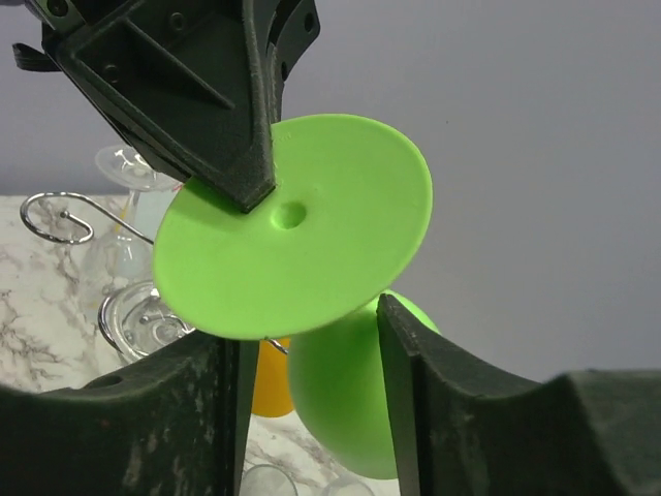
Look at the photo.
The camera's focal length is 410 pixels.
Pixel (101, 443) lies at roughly 5 centimetres from the camera.
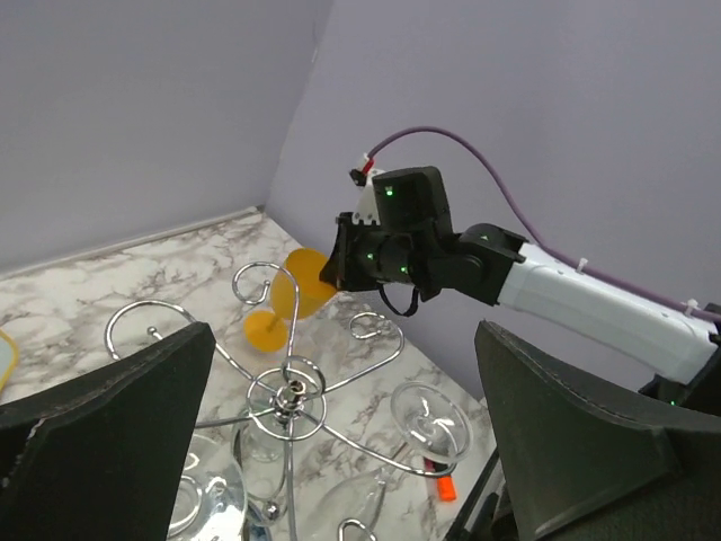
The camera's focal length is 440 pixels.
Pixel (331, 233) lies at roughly 101 centimetres from the camera.
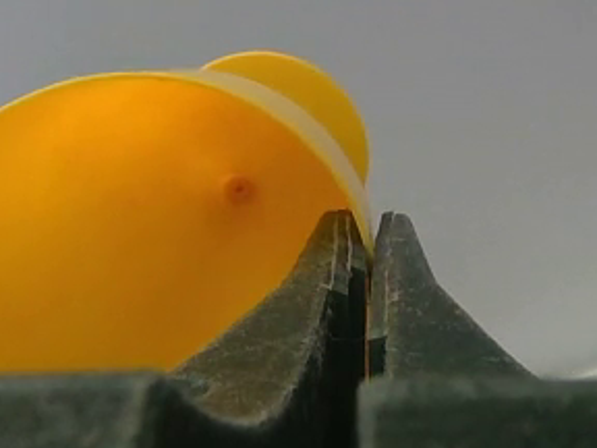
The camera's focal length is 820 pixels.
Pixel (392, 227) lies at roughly 13 centimetres from the camera.
